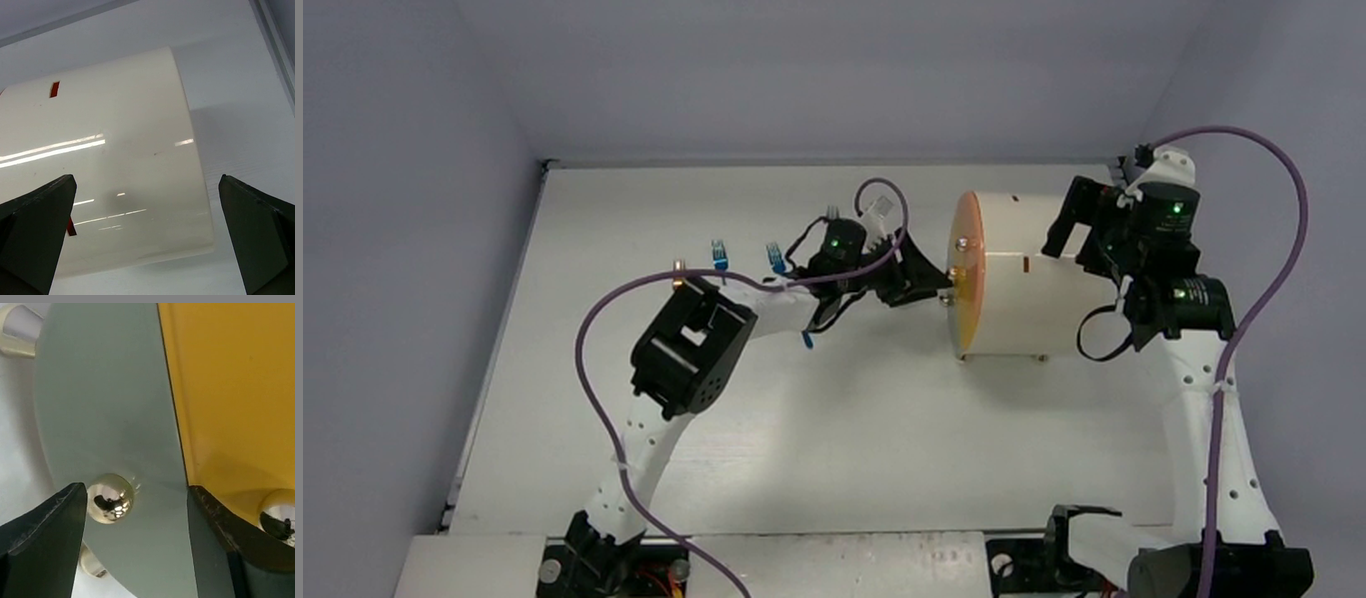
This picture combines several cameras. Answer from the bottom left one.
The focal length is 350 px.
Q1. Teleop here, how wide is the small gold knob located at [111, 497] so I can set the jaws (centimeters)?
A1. 2.3 centimeters.

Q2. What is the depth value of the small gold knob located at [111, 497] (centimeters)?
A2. 14.8 centimeters.

